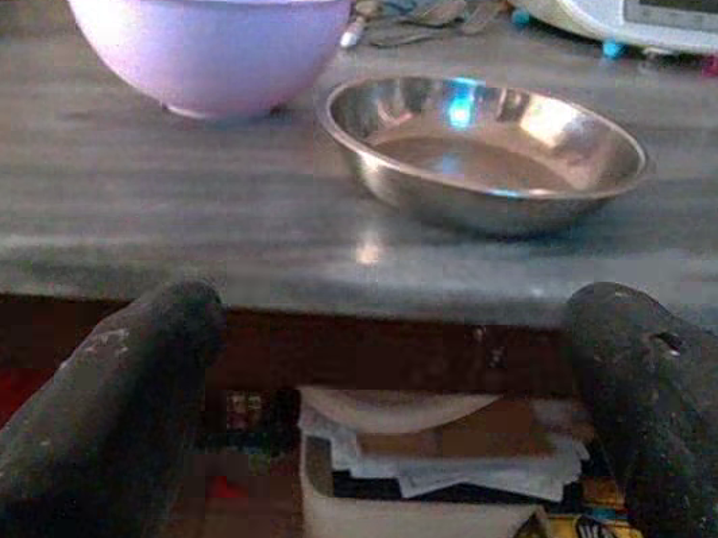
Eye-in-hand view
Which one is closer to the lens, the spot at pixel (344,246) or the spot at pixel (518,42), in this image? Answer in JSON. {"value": "spot at pixel (344,246)"}
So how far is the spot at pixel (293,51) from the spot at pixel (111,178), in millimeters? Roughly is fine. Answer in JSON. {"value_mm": 96}
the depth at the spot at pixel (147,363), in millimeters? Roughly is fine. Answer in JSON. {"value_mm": 71}
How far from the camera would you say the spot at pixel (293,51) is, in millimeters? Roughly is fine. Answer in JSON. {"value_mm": 243}
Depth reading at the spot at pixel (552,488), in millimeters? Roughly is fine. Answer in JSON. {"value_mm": 638}
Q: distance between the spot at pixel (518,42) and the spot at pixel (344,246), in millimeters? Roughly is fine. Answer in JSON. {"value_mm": 426}
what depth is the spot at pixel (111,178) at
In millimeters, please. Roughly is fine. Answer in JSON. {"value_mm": 217}
